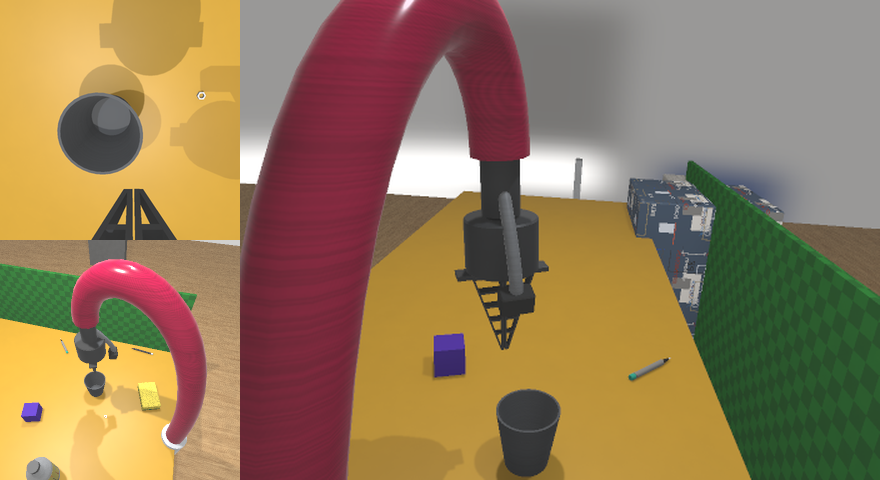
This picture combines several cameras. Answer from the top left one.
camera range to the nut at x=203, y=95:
25 cm
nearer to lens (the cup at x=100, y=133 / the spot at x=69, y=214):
the cup at x=100, y=133
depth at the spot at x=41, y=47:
26 cm
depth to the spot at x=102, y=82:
27 cm
